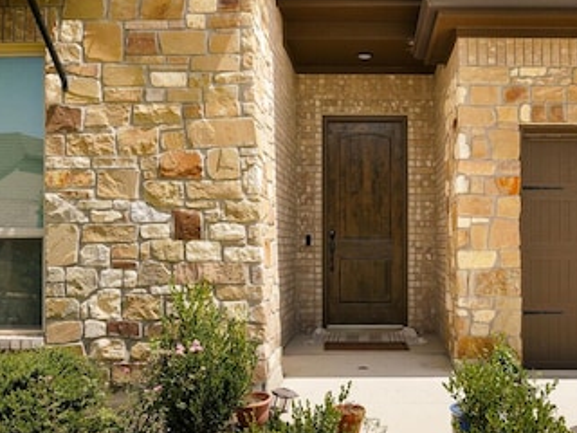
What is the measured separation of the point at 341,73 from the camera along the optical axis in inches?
332

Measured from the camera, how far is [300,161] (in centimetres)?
851

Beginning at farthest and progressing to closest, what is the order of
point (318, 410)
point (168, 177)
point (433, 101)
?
point (433, 101), point (168, 177), point (318, 410)

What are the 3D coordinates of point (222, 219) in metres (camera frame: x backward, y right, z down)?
(-5.13, -0.46, 0.02)

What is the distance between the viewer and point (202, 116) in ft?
16.8

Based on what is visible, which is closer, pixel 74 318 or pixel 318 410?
pixel 318 410

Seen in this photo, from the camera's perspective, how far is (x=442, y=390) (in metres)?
5.52

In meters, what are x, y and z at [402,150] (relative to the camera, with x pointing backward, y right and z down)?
(-8.46, 1.41, -0.81)

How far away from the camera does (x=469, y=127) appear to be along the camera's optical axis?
6.08 m

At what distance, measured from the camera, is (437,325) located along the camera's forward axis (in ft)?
26.6

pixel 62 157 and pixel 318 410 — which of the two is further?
pixel 62 157

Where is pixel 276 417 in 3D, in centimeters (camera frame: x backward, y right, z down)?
(-356, -5, 101)

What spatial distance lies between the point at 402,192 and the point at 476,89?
258cm

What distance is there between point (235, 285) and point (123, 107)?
1.52 meters

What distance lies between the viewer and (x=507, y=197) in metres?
6.05

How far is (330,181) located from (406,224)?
1.08 metres

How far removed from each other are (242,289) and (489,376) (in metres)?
2.27

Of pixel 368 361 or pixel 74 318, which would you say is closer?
pixel 74 318

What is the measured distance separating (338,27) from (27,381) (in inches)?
172

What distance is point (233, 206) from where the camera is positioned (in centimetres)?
512

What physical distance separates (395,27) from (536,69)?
60.2 inches

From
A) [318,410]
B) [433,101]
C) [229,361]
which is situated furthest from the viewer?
[433,101]

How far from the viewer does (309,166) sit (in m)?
8.56
